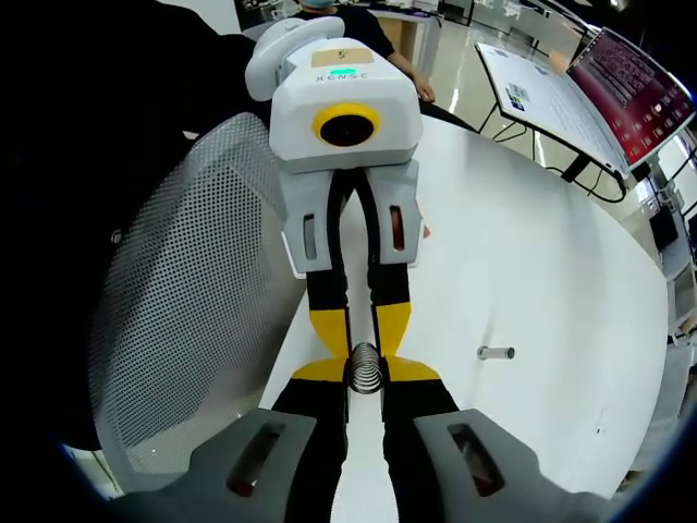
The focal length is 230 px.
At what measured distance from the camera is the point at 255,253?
8.65 inches

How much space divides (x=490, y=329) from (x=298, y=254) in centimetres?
23.3

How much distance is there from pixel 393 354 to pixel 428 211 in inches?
8.30

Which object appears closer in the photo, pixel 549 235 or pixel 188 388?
pixel 188 388

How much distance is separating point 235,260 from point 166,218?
0.085 metres

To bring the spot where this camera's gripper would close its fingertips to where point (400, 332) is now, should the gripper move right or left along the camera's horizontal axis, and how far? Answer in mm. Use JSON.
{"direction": "right", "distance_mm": 21}

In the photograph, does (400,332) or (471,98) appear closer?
(400,332)

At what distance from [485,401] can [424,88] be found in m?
0.985

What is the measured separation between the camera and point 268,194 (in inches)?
8.24

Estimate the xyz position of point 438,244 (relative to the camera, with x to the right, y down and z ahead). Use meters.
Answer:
(0.099, -0.015, 0.271)

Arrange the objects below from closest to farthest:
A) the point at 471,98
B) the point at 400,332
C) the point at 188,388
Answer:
the point at 400,332, the point at 188,388, the point at 471,98

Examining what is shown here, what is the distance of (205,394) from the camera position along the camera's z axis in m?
0.179

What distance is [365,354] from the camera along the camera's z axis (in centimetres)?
12.1

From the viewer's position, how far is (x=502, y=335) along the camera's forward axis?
0.227m

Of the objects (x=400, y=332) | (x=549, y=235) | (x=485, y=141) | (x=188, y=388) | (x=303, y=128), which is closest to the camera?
(x=303, y=128)

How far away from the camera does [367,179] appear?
0.129 meters

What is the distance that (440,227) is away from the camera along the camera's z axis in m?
0.280

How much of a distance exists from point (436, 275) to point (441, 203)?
0.103 metres

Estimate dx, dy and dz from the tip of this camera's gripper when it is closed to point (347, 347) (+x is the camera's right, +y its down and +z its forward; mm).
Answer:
(-9, -9, 2)

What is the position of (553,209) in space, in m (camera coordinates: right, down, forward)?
(0.350, -0.084, 0.294)

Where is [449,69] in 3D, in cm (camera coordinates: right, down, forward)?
(108.0, -220.6, 187.8)

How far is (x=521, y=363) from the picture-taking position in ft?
0.694

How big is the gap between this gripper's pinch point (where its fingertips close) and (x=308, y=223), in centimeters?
8.7

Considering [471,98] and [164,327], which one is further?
[471,98]

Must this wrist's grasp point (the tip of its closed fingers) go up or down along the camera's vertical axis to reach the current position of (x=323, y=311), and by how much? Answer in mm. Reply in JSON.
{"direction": "up", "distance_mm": 31}

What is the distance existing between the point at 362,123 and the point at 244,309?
21.8 cm

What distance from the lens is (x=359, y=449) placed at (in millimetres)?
185
